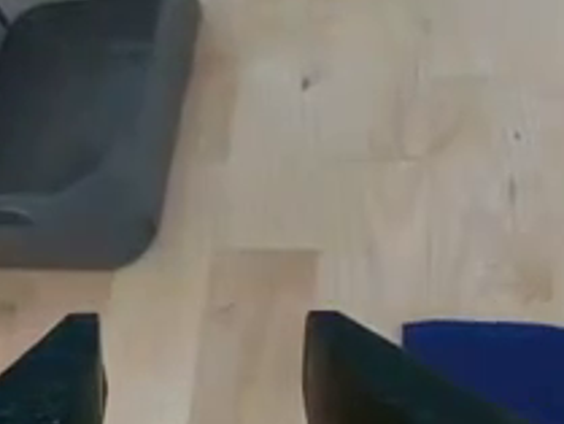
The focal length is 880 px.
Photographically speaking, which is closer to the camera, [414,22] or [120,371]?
[120,371]

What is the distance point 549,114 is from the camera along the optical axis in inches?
15.90

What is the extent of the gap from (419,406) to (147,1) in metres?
0.43

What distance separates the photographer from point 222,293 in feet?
1.28

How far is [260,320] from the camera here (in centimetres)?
37.9

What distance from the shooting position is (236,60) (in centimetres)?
45.6

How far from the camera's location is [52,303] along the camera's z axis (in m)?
0.40

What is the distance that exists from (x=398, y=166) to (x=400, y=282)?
0.187 feet

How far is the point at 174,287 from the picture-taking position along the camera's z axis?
396 millimetres

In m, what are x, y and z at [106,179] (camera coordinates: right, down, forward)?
(-0.072, -0.013, 0.349)

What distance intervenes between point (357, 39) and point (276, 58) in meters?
0.04

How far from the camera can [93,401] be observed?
86 mm

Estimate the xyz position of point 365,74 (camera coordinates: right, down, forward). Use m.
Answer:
(0.038, -0.066, 0.434)

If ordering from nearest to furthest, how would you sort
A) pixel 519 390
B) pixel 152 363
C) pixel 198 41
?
pixel 519 390, pixel 152 363, pixel 198 41

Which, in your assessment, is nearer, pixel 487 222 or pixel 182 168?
pixel 487 222

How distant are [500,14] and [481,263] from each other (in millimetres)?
131

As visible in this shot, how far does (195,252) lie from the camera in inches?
15.85

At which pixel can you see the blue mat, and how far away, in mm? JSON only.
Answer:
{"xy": [562, 403], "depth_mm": 340}
